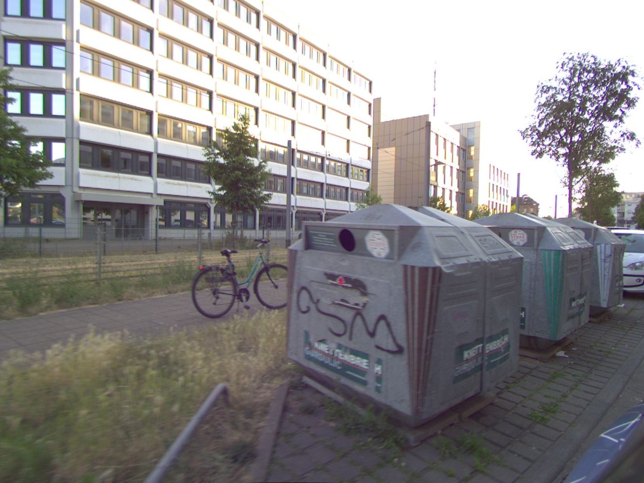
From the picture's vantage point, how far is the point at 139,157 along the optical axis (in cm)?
3053

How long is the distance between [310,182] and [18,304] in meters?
43.5

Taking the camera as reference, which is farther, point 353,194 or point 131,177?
point 353,194

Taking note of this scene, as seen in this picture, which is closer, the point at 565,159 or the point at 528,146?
the point at 565,159

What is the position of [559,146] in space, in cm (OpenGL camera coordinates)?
(721, 279, -1272)

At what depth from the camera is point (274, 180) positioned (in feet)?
142

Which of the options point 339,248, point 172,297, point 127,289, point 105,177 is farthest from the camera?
point 105,177

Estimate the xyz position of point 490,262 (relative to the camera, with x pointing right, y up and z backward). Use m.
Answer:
(1.24, -0.15, -3.08)

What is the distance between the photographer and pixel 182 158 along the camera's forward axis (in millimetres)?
33430

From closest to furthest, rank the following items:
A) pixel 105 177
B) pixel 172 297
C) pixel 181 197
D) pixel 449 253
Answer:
pixel 449 253 < pixel 172 297 < pixel 105 177 < pixel 181 197

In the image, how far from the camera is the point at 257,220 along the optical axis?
4102 centimetres

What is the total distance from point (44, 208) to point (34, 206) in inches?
28.3

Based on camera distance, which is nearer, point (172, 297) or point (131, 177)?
point (172, 297)

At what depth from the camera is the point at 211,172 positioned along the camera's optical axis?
85.3 ft

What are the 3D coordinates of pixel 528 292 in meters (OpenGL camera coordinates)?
(2.33, -0.56, -4.73)

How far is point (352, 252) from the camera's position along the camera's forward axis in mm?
3113

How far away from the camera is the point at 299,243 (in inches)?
140

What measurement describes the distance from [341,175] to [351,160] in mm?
3175

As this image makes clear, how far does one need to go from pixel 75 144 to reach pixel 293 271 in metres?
28.7

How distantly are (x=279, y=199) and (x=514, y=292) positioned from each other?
39426 mm

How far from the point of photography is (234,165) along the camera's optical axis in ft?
83.6

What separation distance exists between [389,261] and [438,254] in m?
0.32

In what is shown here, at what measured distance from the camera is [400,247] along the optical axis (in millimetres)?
2756
